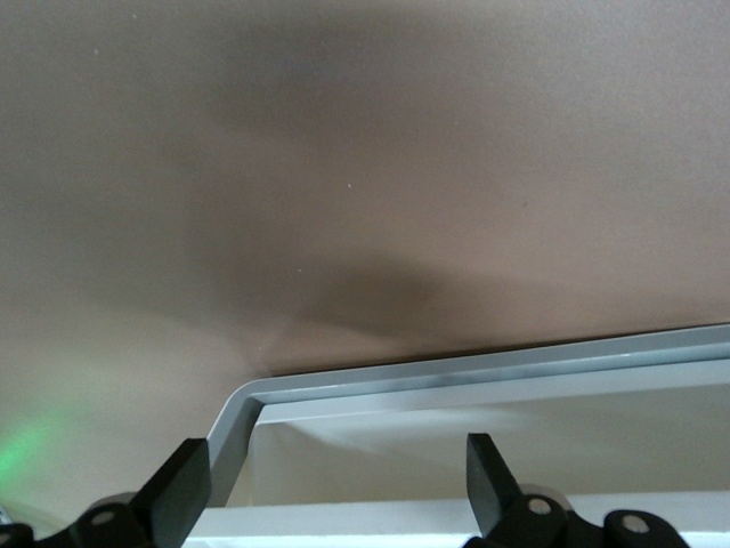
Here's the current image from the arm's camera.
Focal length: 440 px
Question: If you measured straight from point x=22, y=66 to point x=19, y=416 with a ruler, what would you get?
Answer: 10.5 inches

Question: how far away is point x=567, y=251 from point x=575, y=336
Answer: 1.8 inches

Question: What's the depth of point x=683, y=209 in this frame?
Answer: 6.3 inches

